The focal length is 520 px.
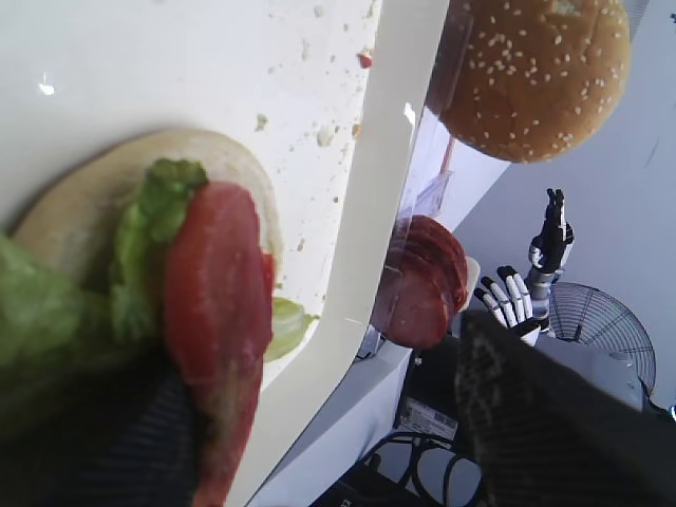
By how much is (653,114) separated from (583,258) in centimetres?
49.1

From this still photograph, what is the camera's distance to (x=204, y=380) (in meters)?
0.10

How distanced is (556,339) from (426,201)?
844 mm

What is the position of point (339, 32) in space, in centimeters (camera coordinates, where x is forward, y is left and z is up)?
(17.9, 0.0, 6.8)

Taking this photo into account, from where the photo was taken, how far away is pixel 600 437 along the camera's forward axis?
0.219 ft

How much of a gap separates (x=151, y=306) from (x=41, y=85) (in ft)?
0.14

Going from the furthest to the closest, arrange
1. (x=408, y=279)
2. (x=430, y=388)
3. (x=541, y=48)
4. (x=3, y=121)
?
(x=430, y=388) > (x=408, y=279) > (x=541, y=48) > (x=3, y=121)

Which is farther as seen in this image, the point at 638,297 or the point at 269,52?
the point at 638,297

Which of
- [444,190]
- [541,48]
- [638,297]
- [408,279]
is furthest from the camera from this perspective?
[638,297]

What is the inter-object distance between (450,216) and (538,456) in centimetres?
44.6

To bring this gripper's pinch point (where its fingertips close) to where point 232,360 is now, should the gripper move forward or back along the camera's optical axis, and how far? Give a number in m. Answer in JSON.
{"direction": "back", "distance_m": 0.018}

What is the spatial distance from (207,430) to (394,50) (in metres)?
0.16

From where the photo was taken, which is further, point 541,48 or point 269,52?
point 541,48

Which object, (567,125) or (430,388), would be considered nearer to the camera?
(567,125)

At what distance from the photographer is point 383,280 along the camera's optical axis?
271 millimetres

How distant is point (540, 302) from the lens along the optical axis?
3.885 feet

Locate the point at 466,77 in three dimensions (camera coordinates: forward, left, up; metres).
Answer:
(0.219, -0.053, 0.063)

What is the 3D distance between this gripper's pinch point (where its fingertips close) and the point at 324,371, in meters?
0.15

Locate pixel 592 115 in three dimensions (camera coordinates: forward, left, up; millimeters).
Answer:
(212, -103, 46)

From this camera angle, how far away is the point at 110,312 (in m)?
0.09

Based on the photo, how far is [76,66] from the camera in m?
0.10

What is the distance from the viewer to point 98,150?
0.11 metres

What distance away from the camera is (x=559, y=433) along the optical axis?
72 mm

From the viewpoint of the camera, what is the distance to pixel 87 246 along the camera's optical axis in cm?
9.1

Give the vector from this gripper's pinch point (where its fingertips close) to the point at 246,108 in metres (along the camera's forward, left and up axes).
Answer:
(0.025, 0.027, 0.062)

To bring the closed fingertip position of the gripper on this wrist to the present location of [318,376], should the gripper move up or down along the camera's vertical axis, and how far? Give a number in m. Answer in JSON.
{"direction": "down", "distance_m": 0.046}

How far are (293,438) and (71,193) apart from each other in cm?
17.0
